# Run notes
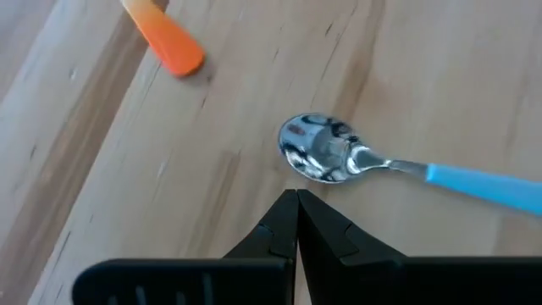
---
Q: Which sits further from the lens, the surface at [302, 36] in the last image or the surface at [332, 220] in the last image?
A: surface at [302, 36] in the last image
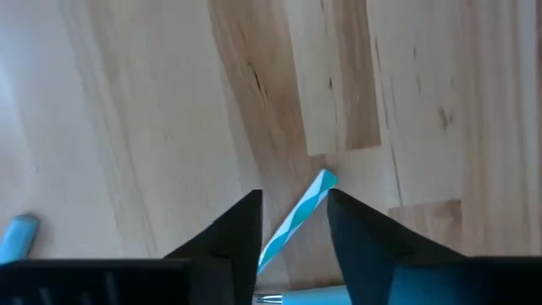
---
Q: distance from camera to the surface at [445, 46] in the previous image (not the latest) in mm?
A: 130
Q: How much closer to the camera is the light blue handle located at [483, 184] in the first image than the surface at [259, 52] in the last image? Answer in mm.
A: 36
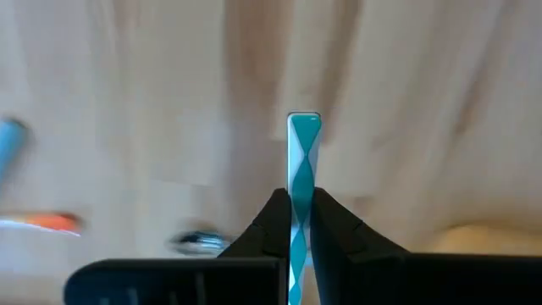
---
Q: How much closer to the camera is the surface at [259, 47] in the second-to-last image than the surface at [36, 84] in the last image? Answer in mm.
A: 34
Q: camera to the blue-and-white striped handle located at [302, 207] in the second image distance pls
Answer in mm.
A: 159
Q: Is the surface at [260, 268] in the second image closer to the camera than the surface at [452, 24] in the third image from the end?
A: no
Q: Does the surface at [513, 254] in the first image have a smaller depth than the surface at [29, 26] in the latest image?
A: yes
